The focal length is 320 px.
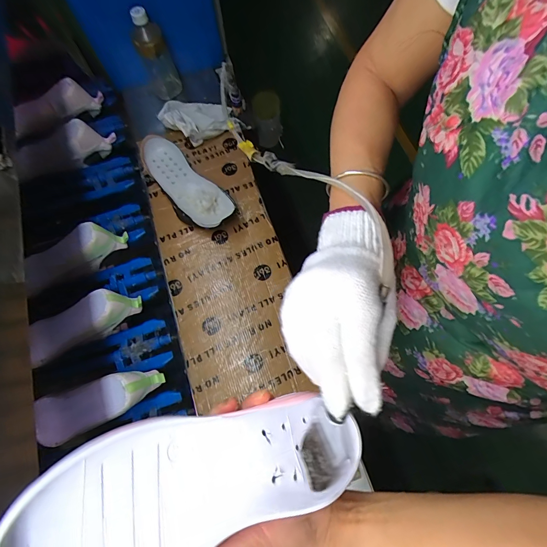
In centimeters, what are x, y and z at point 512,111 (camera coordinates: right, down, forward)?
(12.3, -8.3, 16.5)

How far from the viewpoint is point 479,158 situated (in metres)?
0.187

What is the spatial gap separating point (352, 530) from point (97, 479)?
0.186 m

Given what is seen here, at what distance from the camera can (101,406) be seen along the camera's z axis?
0.503 meters

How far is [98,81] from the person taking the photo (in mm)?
778

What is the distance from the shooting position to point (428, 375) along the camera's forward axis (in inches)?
14.05

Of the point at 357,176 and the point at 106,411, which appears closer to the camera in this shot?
the point at 357,176

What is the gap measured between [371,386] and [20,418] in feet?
1.931

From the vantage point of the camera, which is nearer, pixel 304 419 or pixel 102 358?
pixel 304 419

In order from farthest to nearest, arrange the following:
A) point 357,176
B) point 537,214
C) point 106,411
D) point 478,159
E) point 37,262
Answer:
point 37,262
point 106,411
point 357,176
point 478,159
point 537,214

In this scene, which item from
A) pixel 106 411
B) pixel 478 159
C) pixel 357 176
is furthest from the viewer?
pixel 106 411

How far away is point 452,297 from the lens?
25.5cm

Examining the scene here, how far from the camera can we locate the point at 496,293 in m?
0.204

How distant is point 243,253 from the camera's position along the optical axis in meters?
0.638

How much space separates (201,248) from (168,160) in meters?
0.206

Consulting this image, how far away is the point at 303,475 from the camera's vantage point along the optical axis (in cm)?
24.9

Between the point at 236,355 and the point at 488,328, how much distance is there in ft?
1.362

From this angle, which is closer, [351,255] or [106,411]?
[351,255]

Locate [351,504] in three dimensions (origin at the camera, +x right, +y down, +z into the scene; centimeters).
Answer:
(6.3, 18.7, 25.9)

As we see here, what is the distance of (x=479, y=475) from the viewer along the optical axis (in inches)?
48.97

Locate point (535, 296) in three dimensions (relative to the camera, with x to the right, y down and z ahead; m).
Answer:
(0.146, 0.013, 0.179)

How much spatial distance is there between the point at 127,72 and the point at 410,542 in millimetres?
857

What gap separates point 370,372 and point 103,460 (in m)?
0.178
